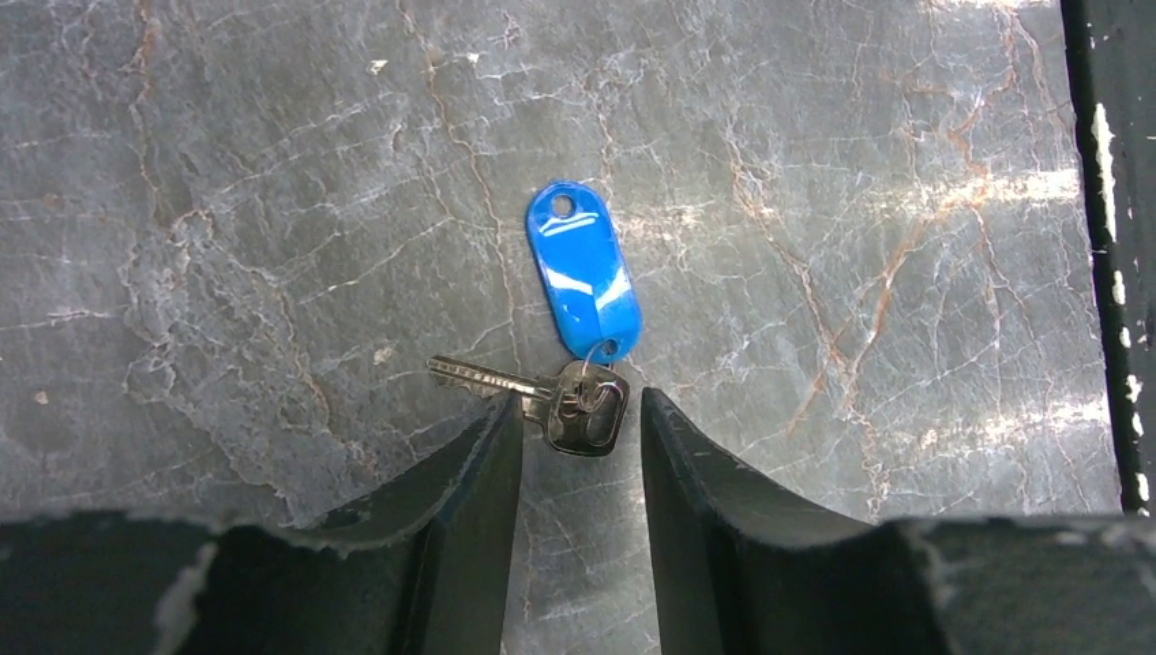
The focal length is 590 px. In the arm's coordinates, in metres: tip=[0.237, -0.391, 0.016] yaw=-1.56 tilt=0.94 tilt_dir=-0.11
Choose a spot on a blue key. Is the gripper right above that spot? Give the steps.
Blue key: at (567, 217)
Spot straight below the gripper: (577, 402)
Gap right in the image: about -0.002 m
Gap up in the image: about 0.048 m
Image right, in the arm's axes = (cos(yaw), sin(yaw)) = (cos(-1.56), sin(-1.56)) = (0.011, -1.000)
Image up, in the arm's axes = (-sin(yaw), cos(yaw)) = (1.000, 0.011)
Move = gap right * image right + gap up * image up = -0.002 * (0.011, -1.000) + 0.048 * (1.000, 0.011) = (0.048, 0.003) m
Goal = tip + move = (0.237, -0.391) + (0.048, 0.003) = (0.285, -0.388) m
Distance to move = sqrt(0.048^2 + 0.003^2) = 0.048 m
Lined up (within 0.02 m)? 0.048 >= 0.02, so no
